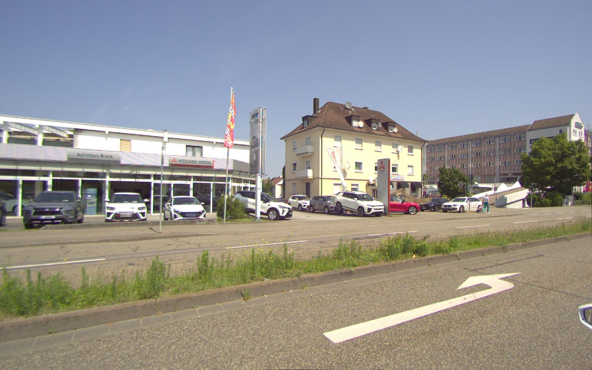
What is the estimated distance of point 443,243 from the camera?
670 cm

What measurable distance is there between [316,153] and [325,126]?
329 centimetres

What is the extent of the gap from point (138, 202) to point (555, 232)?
677 inches

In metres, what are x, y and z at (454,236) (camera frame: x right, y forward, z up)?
(4.04, 7.85, -1.23)

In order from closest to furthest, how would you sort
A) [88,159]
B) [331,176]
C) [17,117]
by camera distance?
[88,159]
[17,117]
[331,176]

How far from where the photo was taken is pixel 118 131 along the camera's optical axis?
84.7 ft

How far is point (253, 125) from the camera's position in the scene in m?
18.0

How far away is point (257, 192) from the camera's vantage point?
18.0m

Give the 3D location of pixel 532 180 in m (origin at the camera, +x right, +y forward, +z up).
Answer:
(34.31, 44.58, 0.92)

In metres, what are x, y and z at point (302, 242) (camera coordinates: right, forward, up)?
(0.15, 9.52, -1.66)

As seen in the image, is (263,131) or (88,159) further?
(88,159)

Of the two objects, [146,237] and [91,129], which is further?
[91,129]

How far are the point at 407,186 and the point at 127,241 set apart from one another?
1590 inches

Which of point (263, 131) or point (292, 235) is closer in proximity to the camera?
point (292, 235)

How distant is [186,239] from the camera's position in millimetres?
10239

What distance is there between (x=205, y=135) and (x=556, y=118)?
8166 cm

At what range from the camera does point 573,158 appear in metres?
43.6

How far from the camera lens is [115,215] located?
14194 millimetres

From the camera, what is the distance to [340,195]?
976 inches

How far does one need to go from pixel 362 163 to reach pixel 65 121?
31.2 m

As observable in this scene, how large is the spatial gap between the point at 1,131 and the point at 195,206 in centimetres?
2207

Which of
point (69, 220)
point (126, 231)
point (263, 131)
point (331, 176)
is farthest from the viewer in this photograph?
point (331, 176)

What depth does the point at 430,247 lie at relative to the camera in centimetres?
668
